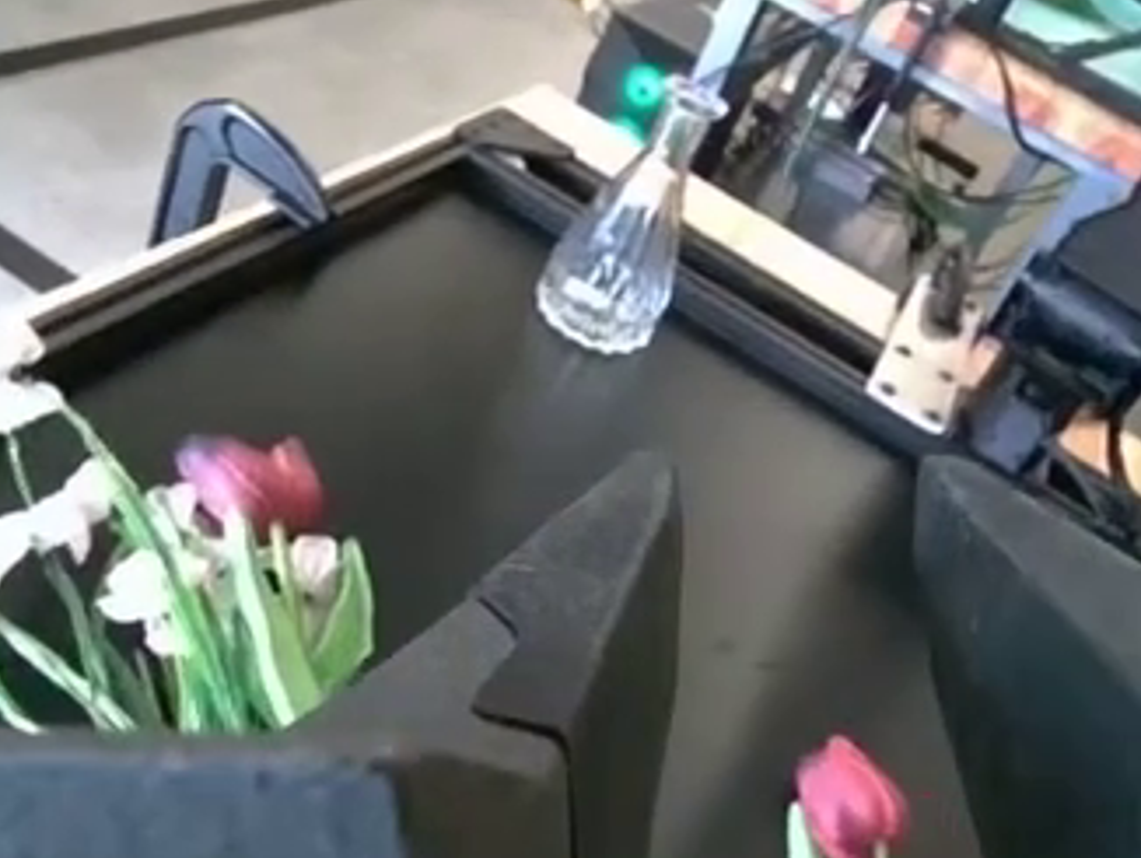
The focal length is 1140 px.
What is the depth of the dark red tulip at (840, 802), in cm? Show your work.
Real size ≈ 4.0 cm
Edges: (801, 763), (883, 845)
Apparent size = √((883 - 801)² + (845 - 763)²) = 116 px
Depth = focal length · real size / apparent size = 1140 · 4.0 / 116 = 39.3 cm
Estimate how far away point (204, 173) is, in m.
0.587
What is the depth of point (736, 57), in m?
1.769
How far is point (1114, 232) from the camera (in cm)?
60.5
